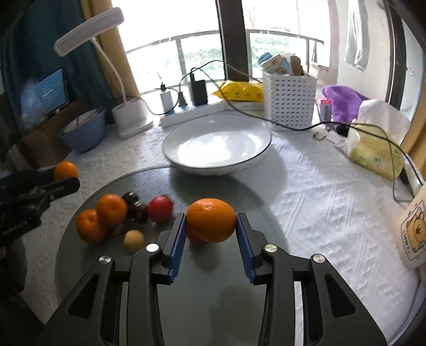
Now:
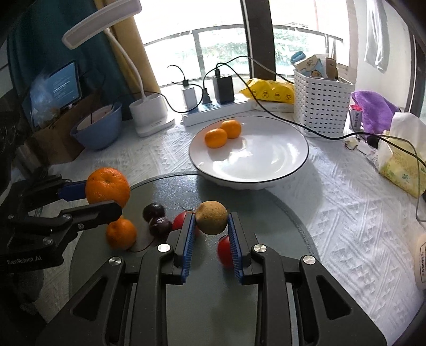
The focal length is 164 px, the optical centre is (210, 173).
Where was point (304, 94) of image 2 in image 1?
[269, 91]
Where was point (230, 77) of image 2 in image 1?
[203, 81]
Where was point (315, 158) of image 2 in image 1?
[281, 148]
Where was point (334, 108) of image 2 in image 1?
[299, 102]
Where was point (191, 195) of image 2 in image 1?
[164, 184]
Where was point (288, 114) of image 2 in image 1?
[259, 112]
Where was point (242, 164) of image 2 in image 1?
[209, 154]
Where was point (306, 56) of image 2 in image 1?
[272, 56]
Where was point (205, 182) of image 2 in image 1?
[178, 172]
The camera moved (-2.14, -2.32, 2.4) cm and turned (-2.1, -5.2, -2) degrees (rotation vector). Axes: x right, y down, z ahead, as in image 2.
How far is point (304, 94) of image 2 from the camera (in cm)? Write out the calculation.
In image 1: (269, 91)
Lens distortion: too large to triangulate
Depth by eye ≈ 22.4 cm
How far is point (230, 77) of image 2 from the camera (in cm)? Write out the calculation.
In image 1: (203, 81)
Lens distortion: too large to triangulate
Depth by eye ≈ 32.3 cm
